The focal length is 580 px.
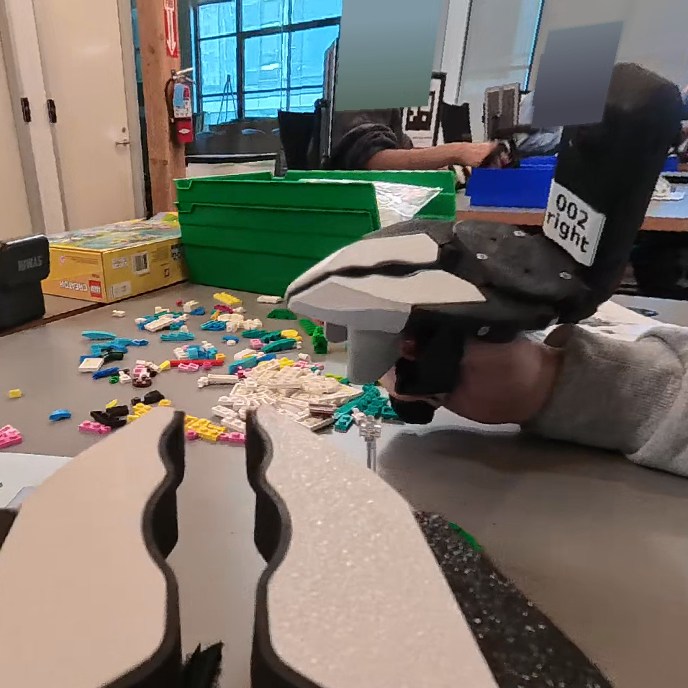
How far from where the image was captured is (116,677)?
0.189 feet

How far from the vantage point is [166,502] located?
0.093m

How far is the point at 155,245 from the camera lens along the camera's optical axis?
0.741m

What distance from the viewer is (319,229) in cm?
67.2

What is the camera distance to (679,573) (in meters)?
0.272

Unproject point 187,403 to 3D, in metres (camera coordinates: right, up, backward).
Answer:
(-0.119, -0.045, -0.411)

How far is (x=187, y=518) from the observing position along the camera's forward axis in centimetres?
27.2

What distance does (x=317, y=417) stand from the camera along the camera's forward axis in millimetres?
392

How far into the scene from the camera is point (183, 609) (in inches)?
8.35

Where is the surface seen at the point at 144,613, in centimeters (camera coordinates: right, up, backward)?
(-2.6, -3.5, -6.7)

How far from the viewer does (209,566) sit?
0.239 metres
